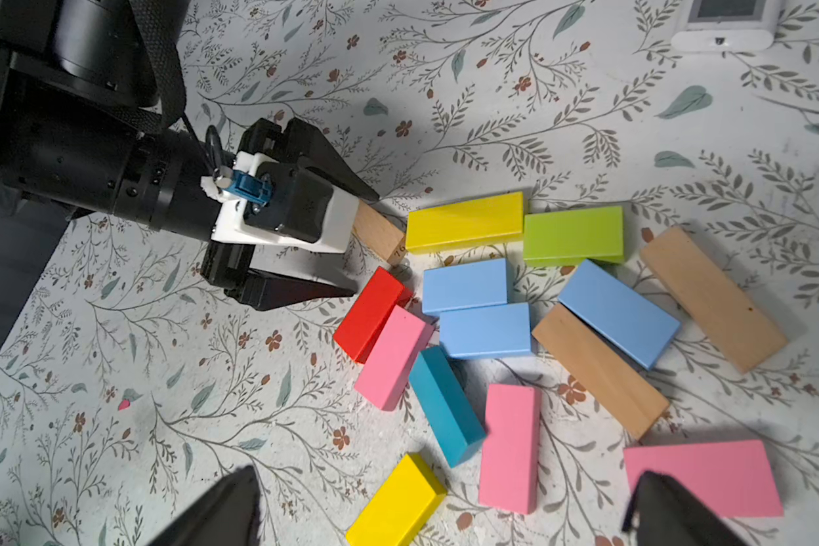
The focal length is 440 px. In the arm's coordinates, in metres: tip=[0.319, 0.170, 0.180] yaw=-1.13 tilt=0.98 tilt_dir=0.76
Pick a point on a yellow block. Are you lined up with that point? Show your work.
Yellow block: pixel (407, 498)
Spot straight below the gripper: (586, 486)
Offset right in the image ≈ -0.102 m
Offset up in the image ≈ -0.007 m
Image right, in the arm's axes = (cos(yaw), sin(yaw)) = (cos(-1.13), sin(-1.13)) = (0.427, -0.904)
Image up, in the arm's axes = (-sin(yaw), cos(yaw)) = (0.904, 0.427)
Move = offset right * image right + offset up * image up = -0.102 * (0.427, -0.904) + (-0.007) * (0.904, 0.427) = (-0.050, 0.089) m
Goal = tip + move = (0.319, 0.170) + (-0.050, 0.089) = (0.269, 0.259) m
Distance to move = sqrt((-0.050)^2 + 0.089^2) = 0.102 m
Lined up (within 0.02 m)? 0.102 >= 0.02, so no
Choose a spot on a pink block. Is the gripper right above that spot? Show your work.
Pink block: pixel (512, 413)
Spot straight below the gripper: (586, 486)
Offset right in the image ≈ -0.035 m
Offset up in the image ≈ 0.034 m
Image right, in the arm's axes = (cos(yaw), sin(yaw)) = (cos(-1.13), sin(-1.13)) = (0.427, -0.904)
Image up, in the arm's axes = (-sin(yaw), cos(yaw)) = (0.904, 0.427)
Move = offset right * image right + offset up * image up = -0.035 * (0.427, -0.904) + 0.034 * (0.904, 0.427) = (0.016, 0.046) m
Goal = tip + move = (0.319, 0.170) + (0.016, 0.046) = (0.335, 0.216) m
Distance to move = sqrt(0.016^2 + 0.046^2) = 0.049 m
Lined up (within 0.02 m)? 0.049 >= 0.02, so no
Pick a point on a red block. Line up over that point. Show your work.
Red block: pixel (385, 293)
Spot straight below the gripper: (586, 486)
Offset right in the image ≈ -0.125 m
Offset up in the image ≈ 0.114 m
Image right, in the arm's axes = (cos(yaw), sin(yaw)) = (cos(-1.13), sin(-1.13)) = (0.427, -0.904)
Image up, in the arm's axes = (-sin(yaw), cos(yaw)) = (0.904, 0.427)
Move = offset right * image right + offset up * image up = -0.125 * (0.427, -0.904) + 0.114 * (0.904, 0.427) = (0.050, 0.162) m
Goal = tip + move = (0.319, 0.170) + (0.050, 0.162) = (0.369, 0.332) m
Distance to move = sqrt(0.050^2 + 0.162^2) = 0.170 m
Lined up before moving (within 0.02 m)? 0.170 >= 0.02, so no
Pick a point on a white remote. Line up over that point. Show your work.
White remote: pixel (730, 12)
Spot straight below the gripper: (586, 486)
Offset right in the image ≈ 0.121 m
Offset up in the image ≈ 0.248 m
Image right, in the arm's axes = (cos(yaw), sin(yaw)) = (cos(-1.13), sin(-1.13)) = (0.427, -0.904)
Image up, in the arm's axes = (-sin(yaw), cos(yaw)) = (0.904, 0.427)
Move = offset right * image right + offset up * image up = 0.121 * (0.427, -0.904) + 0.248 * (0.904, 0.427) = (0.276, -0.003) m
Goal = tip + move = (0.319, 0.170) + (0.276, -0.003) = (0.595, 0.167) m
Distance to move = sqrt(0.276^2 + (-0.003)^2) = 0.276 m
Lined up before moving (within 0.02 m)? 0.276 >= 0.02, so no
